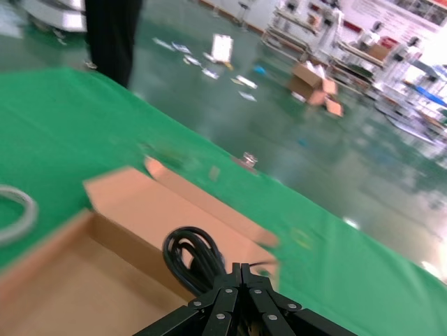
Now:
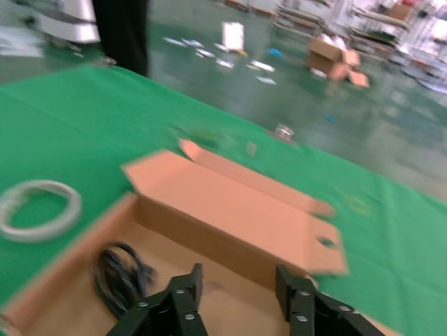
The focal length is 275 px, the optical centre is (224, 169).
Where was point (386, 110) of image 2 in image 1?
[356, 140]
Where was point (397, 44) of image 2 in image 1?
[373, 81]
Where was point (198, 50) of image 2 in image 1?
[185, 56]
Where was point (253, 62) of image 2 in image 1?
[237, 77]
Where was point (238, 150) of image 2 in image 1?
[201, 174]
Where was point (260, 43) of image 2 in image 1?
[248, 58]
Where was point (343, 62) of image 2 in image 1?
[322, 90]
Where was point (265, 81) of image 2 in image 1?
[246, 97]
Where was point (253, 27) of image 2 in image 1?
[243, 41]
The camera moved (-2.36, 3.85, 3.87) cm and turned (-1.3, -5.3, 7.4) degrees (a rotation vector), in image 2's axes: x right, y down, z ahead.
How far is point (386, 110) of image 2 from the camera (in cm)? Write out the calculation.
Match in image 1: (356, 140)
Lens distortion: small
Corrected for the turn = (356, 140) rotated by (1.3, 5.3, -7.4) degrees = (384, 113)
Disparity in y = 113 - 110 = 3 px, too small to triangulate
Estimated depth ≈ 353.7 cm
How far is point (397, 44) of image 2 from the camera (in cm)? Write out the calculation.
Match in image 1: (373, 81)
Lens distortion: small
Corrected for the turn = (373, 81) rotated by (1.3, 5.3, -7.4) degrees = (395, 48)
Disparity in y = 48 - 44 = 4 px, too small to triangulate
Estimated depth ≈ 548.8 cm
